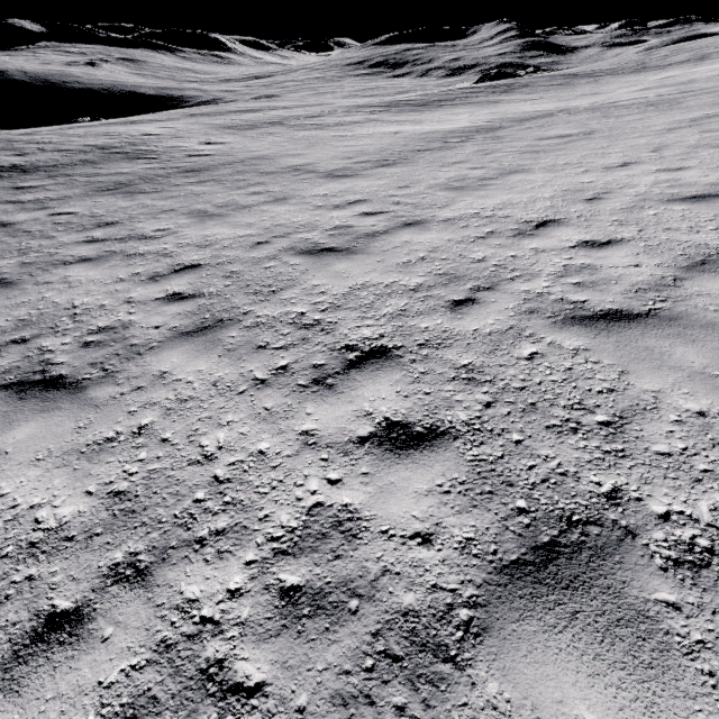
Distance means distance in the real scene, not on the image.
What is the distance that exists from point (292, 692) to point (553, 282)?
4310 millimetres

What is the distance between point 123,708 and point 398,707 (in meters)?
1.27

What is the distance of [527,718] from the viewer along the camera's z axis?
4.83ft

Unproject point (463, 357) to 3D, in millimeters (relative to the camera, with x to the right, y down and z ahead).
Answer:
(958, -16, 3312)

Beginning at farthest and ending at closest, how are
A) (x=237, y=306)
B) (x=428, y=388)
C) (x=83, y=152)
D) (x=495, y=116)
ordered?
(x=495, y=116)
(x=83, y=152)
(x=237, y=306)
(x=428, y=388)

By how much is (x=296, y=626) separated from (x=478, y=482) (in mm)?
1323

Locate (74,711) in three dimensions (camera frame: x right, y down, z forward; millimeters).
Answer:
(-1326, 1640, 1674)

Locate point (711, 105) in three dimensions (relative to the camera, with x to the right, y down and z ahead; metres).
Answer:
(12.01, -8.68, 12.26)

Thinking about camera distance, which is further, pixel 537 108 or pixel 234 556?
pixel 537 108

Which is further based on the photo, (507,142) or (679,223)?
(507,142)

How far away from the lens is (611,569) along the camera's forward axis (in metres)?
1.85

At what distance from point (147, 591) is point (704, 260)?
603 centimetres

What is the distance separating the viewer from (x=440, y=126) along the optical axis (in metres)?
17.7

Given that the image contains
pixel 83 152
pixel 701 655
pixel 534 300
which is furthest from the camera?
pixel 83 152

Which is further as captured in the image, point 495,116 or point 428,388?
point 495,116

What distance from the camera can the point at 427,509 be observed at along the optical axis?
7.33ft

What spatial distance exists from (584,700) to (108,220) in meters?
11.0

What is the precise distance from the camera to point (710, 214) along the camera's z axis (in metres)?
5.02

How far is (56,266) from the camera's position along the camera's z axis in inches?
259

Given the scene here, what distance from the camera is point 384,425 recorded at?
2.82m

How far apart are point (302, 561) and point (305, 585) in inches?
5.3

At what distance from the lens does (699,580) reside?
1757mm

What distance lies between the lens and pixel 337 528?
2211mm
